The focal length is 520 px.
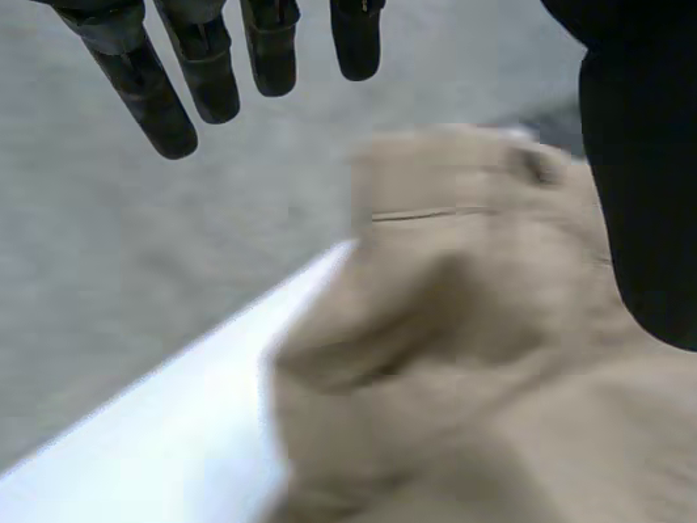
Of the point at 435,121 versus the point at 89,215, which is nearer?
the point at 89,215

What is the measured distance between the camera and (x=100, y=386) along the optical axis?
582mm

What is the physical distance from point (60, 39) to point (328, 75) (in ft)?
1.03

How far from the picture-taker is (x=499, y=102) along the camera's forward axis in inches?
35.46

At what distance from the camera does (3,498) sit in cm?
48.8

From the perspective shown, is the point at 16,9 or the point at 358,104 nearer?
the point at 16,9

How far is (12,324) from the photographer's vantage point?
0.53 m

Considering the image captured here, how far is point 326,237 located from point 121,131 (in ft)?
0.95

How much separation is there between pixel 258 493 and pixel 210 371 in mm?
203

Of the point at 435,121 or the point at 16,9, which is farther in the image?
the point at 435,121

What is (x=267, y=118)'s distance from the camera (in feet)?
2.17

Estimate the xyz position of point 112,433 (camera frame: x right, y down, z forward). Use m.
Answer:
(-0.236, 0.172, 0.519)

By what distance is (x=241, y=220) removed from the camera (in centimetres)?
65.6

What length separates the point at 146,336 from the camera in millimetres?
605

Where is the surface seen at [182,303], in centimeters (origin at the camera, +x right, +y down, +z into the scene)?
(-19.8, 5.1, 62.5)

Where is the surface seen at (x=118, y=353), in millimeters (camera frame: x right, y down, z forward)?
(-259, 104, 590)

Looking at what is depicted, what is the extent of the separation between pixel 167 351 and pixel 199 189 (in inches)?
7.78

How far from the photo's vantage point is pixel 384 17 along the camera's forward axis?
2.433 feet

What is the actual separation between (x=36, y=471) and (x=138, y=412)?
10.5 centimetres

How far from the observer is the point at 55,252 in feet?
1.79

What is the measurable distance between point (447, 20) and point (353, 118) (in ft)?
0.80
